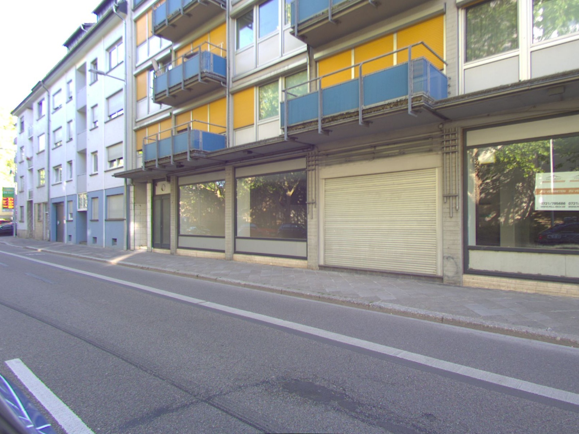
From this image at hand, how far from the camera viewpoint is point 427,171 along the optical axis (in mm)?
8298

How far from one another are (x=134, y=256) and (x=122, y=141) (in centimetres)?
667

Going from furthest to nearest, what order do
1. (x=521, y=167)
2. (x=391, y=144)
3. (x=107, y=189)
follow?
(x=107, y=189) → (x=521, y=167) → (x=391, y=144)

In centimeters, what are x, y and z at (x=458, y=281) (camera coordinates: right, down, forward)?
(365, 135, 769)

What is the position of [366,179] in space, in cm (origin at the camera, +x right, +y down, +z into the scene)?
(204, -96, 944)

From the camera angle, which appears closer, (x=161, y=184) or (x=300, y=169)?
(x=300, y=169)

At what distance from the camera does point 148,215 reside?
692 inches

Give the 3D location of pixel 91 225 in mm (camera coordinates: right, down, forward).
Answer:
(-12307, 491, 22893)

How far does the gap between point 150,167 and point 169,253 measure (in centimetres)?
391

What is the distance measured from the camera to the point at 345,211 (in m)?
9.86

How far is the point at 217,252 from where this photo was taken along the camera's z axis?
45.2 ft

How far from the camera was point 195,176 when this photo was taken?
590 inches

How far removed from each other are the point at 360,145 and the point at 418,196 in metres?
2.10

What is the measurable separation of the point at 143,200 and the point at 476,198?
16.1 m

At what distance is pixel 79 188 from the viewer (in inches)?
974

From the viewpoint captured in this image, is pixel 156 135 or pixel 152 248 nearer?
pixel 156 135

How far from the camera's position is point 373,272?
9.15 meters

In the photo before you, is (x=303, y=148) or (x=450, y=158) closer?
(x=450, y=158)

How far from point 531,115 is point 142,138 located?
1665 centimetres

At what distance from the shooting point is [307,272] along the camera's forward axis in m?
10.2

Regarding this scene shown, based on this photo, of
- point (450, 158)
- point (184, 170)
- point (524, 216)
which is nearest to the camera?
point (450, 158)

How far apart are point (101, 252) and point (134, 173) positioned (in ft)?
16.7

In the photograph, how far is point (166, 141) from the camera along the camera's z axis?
13659 millimetres
